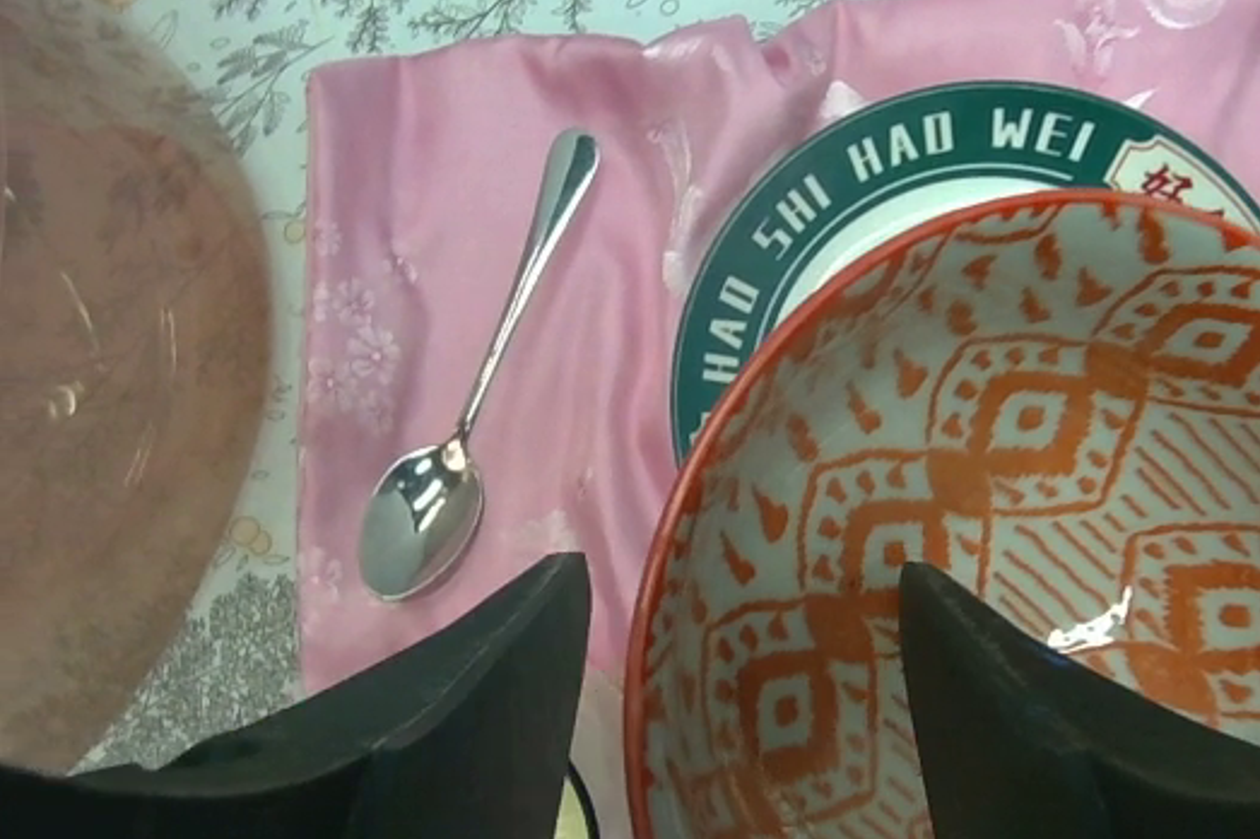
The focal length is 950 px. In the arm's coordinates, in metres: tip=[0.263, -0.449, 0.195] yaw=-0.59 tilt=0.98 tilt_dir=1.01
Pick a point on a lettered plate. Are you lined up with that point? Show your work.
Lettered plate: pixel (909, 157)
Going straight down, the gripper lands at: (766, 570)
Error right in the picture ≈ 0.047 m
Error up in the picture ≈ 0.133 m
Picture right, in the arm's axes = (cos(yaw), sin(yaw)) = (cos(-0.59), sin(-0.59)) = (0.831, -0.556)
Picture up, in the arm's axes = (-sin(yaw), cos(yaw)) = (0.556, 0.831)
Move = error right × picture right + error up × picture up = 0.047 × (0.831, -0.556) + 0.133 × (0.556, 0.831) = (0.113, 0.084) m
Goal = tip + move = (0.263, -0.449) + (0.113, 0.084) = (0.376, -0.365) m
Length of the move = √(0.113² + 0.084²) = 0.141 m
Lined up (within 0.02 m)? 0.141 ≥ 0.02, so no
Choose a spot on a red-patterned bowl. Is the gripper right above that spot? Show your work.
Red-patterned bowl: pixel (1092, 403)
Going straight down, the gripper lands at: (766, 570)
Error right in the picture ≈ 0.060 m
Error up in the picture ≈ 0.031 m
Picture right, in the arm's axes = (cos(yaw), sin(yaw)) = (cos(-0.59), sin(-0.59)) = (0.831, -0.556)
Picture up, in the arm's axes = (-sin(yaw), cos(yaw)) = (0.556, 0.831)
Move = error right × picture right + error up × picture up = 0.060 × (0.831, -0.556) + 0.031 × (0.556, 0.831) = (0.067, -0.008) m
Goal = tip + move = (0.263, -0.449) + (0.067, -0.008) = (0.330, -0.457) m
Length of the move = √(0.067² + (-0.008)²) = 0.067 m
Lined up (within 0.02 m)? 0.067 ≥ 0.02, so no
